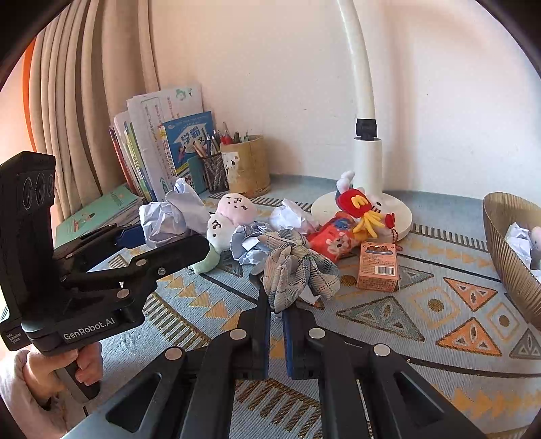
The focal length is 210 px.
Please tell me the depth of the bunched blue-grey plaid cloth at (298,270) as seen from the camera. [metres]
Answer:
0.109 metres from the camera.
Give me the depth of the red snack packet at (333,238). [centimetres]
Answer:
It's about 22.1 centimetres away.
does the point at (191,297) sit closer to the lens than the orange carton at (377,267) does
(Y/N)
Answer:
N
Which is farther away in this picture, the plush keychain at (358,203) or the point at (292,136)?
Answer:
It would be the point at (292,136).
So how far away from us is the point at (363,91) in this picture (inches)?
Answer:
Depth: 8.6 inches.
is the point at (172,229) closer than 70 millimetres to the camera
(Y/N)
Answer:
N
